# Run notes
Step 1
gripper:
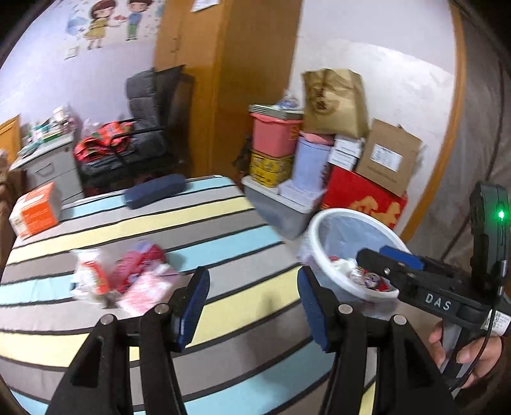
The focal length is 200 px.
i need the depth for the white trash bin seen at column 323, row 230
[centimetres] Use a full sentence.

The depth at the white trash bin seen at column 323, row 230 is 41.3 centimeters.

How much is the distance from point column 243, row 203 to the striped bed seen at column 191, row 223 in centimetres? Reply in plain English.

Straight-line distance, point column 243, row 203 to the striped bed seen at column 191, row 223: 11.9 centimeters.

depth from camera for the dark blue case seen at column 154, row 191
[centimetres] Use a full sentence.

The estimated depth of the dark blue case seen at column 154, row 191 from the camera is 36.1 centimeters.

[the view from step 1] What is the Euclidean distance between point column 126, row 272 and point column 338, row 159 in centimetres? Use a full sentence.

Measured point to point, point column 126, row 272 and point column 338, row 159 are 88.2 centimeters apart.

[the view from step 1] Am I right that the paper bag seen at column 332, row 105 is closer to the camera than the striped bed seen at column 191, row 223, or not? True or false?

false

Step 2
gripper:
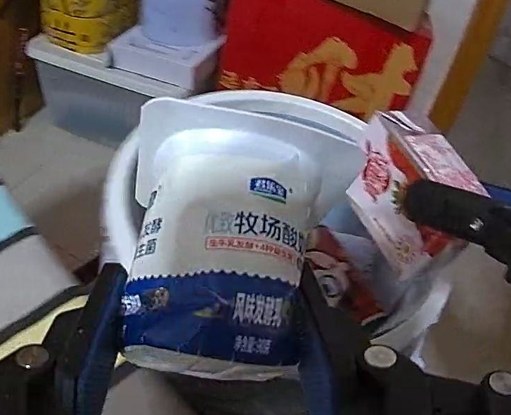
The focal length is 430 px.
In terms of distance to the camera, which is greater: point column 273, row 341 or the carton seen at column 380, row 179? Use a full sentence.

Of point column 273, row 341 and the carton seen at column 380, row 179, the one sitting further away is the carton seen at column 380, row 179.

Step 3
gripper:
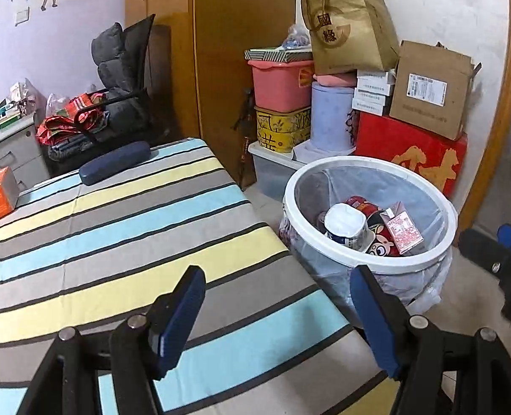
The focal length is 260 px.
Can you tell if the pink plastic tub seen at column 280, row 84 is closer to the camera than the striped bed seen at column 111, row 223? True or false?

false

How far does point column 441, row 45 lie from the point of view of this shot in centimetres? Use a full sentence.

The z-distance from the camera to point column 441, row 45 is 51.9 centimeters.

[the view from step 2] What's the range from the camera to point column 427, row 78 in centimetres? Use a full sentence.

The range from the camera to point column 427, row 78 is 88.3 centimeters.

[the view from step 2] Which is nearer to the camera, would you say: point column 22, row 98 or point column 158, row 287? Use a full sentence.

Of point column 158, row 287 and point column 22, row 98, the one nearer the lens is point column 158, row 287.

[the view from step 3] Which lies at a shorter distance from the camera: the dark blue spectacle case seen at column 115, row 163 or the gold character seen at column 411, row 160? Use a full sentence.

Of the dark blue spectacle case seen at column 115, row 163 and the gold character seen at column 411, row 160, the camera is closer to the dark blue spectacle case.

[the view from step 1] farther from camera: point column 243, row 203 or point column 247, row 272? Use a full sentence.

Between point column 243, row 203 and point column 247, row 272, the object deeper in the scene is point column 243, row 203.

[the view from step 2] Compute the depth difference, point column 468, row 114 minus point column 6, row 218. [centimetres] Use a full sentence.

Subtracting the depth of point column 6, row 218 from that of point column 468, row 114 gives 88.6 centimeters.

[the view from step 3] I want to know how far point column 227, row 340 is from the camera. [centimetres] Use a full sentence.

Looking through the camera, point column 227, row 340 is about 18.9 centimeters away.

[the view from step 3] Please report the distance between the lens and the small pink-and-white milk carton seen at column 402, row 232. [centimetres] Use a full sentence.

The range from the camera to the small pink-and-white milk carton seen at column 402, row 232 is 29.3 centimeters.

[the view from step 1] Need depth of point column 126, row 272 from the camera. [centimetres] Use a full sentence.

The z-distance from the camera to point column 126, row 272 is 17.6 centimeters.

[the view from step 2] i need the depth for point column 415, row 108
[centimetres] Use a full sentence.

The camera sees point column 415, row 108 at a depth of 93.8 centimeters.

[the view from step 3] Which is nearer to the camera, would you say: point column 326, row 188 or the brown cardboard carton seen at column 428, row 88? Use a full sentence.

Between point column 326, row 188 and the brown cardboard carton seen at column 428, row 88, the one closer to the camera is point column 326, row 188.

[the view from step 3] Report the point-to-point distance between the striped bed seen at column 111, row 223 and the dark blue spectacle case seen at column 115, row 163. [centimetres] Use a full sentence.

From the striped bed seen at column 111, row 223 to the dark blue spectacle case seen at column 115, row 163 it is 15.4 centimeters.

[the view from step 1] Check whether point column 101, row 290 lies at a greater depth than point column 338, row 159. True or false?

false

